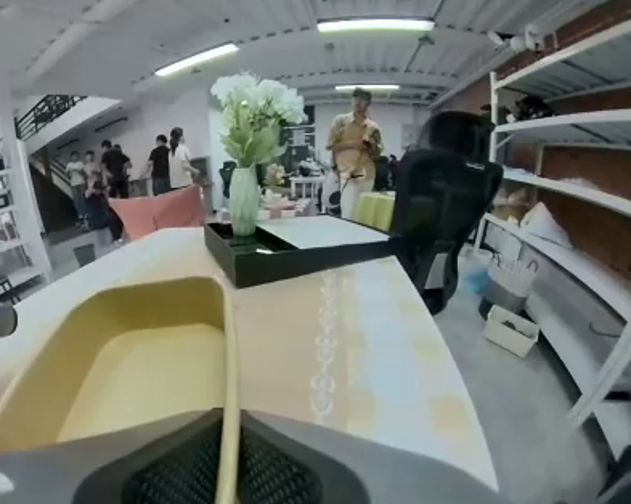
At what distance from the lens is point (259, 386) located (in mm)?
159

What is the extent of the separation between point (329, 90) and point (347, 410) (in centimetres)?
612.3

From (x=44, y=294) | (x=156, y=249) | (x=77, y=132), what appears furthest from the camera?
(x=77, y=132)

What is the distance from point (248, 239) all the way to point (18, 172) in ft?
11.541

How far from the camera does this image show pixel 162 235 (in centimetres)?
54.9

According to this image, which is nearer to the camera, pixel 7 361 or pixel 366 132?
pixel 7 361

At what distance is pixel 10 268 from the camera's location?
1523 millimetres

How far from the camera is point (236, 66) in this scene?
3.734m

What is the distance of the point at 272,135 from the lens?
1.316 ft

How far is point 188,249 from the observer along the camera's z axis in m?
0.438

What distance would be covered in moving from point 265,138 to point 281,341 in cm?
33.3

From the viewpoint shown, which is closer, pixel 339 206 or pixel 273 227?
pixel 273 227

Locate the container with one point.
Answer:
[124,360]

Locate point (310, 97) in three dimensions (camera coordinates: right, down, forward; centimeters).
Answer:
(7.7, -345.4, 524.5)

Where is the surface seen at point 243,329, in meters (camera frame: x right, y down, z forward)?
(-0.067, 0.075, 0.219)

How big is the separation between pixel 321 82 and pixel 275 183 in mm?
4154

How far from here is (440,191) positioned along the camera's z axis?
2.800ft

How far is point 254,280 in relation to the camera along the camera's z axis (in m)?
0.302
